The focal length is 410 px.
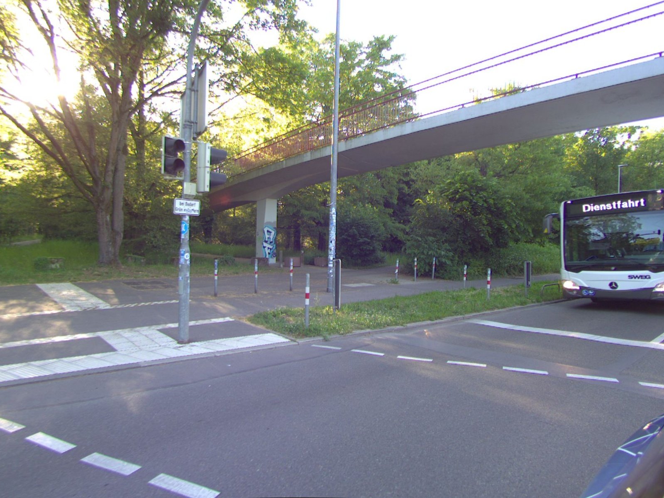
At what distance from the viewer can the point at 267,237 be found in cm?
2422

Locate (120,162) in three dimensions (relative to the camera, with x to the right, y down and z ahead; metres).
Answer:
(-8.39, -3.31, 15.70)

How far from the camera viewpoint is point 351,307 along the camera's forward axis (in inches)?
373

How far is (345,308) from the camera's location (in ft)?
29.8

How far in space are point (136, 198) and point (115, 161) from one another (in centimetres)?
458

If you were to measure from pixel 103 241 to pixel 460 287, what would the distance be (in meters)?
13.5

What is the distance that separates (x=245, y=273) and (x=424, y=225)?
27.4 feet

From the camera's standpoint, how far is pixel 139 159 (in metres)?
19.3

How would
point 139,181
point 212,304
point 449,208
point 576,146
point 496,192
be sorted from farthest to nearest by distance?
point 576,146 → point 496,192 → point 449,208 → point 139,181 → point 212,304

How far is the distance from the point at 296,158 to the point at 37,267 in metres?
11.5

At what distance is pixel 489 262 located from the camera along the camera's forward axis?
67.7 feet

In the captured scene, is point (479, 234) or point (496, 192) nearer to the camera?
point (479, 234)

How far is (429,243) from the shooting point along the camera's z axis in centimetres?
1893

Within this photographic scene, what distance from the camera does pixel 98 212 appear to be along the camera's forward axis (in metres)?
15.2

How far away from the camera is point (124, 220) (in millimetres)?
18985

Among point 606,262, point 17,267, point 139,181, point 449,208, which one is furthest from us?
point 449,208

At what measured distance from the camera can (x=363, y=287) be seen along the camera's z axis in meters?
13.9

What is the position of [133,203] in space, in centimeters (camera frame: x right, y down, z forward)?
(-965, -211, 1931)

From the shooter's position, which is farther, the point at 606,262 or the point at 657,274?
the point at 606,262

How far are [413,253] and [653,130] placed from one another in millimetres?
42417

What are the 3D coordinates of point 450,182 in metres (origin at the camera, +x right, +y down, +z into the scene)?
(6.19, -3.36, 22.23)

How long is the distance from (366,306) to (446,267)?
31.8 ft
